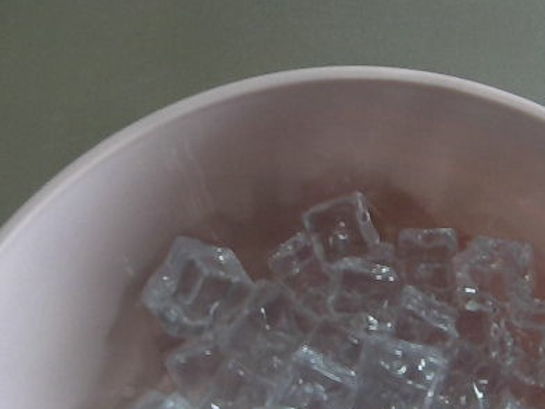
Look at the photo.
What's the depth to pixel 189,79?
The camera is 26 cm from pixel 189,79.

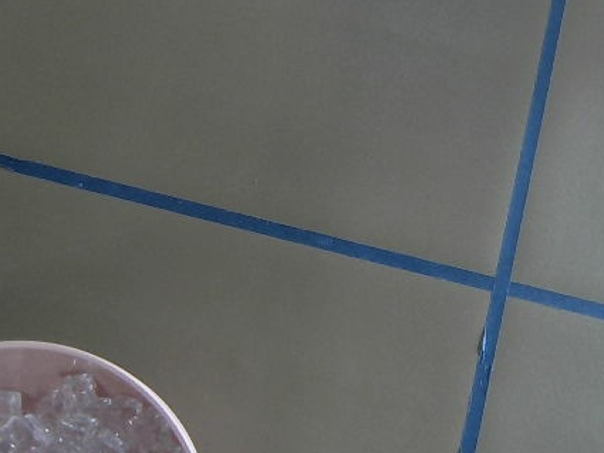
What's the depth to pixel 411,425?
The camera is 42 cm from pixel 411,425.

